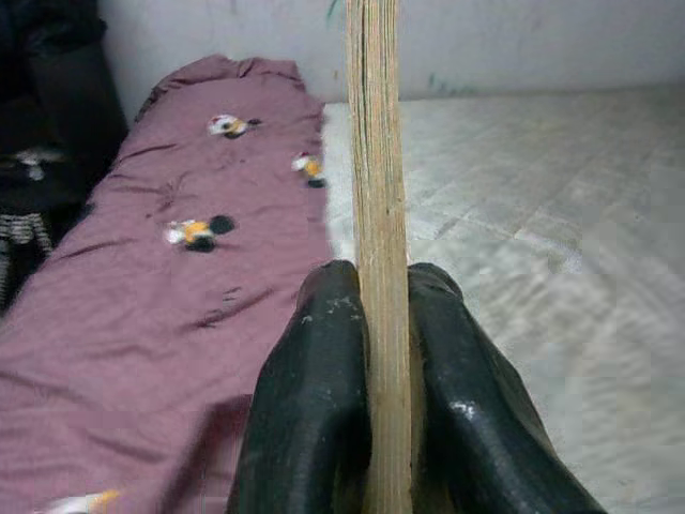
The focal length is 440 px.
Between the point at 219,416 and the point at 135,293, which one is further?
the point at 135,293

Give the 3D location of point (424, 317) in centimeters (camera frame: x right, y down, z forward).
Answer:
(1.3, 1.0, 7.2)

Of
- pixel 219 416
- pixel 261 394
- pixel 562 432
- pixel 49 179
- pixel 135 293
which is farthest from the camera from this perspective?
pixel 49 179

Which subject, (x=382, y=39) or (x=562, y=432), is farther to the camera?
(x=562, y=432)

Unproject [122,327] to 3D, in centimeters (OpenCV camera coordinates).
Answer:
(-30.0, 9.6, 58.0)

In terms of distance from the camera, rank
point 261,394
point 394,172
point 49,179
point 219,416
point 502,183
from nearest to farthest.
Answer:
point 261,394 → point 394,172 → point 219,416 → point 502,183 → point 49,179

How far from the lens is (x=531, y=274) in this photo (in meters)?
0.674

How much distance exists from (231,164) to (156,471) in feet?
2.178

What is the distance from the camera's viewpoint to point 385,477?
6.6 centimetres

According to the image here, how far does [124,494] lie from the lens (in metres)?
0.379

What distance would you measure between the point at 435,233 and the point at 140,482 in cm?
56.5

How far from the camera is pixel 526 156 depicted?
1.017 metres

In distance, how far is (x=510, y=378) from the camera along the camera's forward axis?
63 millimetres

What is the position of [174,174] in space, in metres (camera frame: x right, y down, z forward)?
(-0.363, -0.173, 0.917)

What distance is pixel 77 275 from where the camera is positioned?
2.229 feet

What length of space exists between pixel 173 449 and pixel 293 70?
111.0 centimetres

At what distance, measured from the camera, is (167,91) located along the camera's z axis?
1.206m

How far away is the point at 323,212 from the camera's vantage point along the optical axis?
2.675ft

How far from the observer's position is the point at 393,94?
9.0cm

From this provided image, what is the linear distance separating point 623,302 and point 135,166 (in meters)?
0.959

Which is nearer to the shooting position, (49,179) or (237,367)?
(237,367)

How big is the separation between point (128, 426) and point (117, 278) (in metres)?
0.287

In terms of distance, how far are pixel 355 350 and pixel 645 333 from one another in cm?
64.9
